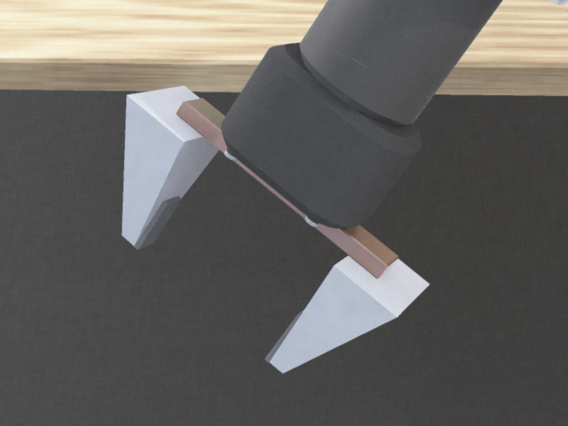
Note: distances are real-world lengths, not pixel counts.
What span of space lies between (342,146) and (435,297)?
1011 millimetres

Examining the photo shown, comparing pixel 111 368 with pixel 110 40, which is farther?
pixel 111 368

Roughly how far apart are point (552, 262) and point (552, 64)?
0.756 meters

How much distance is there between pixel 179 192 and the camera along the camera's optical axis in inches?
14.55

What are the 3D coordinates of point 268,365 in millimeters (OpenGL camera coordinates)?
(-19, -186, -1263)

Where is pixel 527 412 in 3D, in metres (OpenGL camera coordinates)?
(0.286, -0.233, -1.215)

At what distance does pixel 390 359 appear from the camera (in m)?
1.260

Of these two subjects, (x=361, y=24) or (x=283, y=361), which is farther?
(x=283, y=361)

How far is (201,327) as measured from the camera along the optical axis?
1.296 metres

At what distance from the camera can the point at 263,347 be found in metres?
1.277

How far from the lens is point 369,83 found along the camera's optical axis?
0.309 m

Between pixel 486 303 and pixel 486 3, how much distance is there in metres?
1.026

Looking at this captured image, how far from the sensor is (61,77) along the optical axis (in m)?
0.637

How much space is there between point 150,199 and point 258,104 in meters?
0.057

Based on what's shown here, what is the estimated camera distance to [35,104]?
1506 mm

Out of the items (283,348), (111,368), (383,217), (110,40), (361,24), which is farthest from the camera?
(383,217)

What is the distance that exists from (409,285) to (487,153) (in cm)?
110.5

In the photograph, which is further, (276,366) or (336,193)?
(276,366)

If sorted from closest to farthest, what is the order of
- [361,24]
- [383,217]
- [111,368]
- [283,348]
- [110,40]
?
[361,24], [283,348], [110,40], [111,368], [383,217]

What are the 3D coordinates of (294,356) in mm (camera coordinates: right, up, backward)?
(3, -48, -349)

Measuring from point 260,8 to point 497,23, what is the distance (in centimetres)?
14.4

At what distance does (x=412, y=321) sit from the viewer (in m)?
1.286

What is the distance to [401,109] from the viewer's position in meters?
0.316
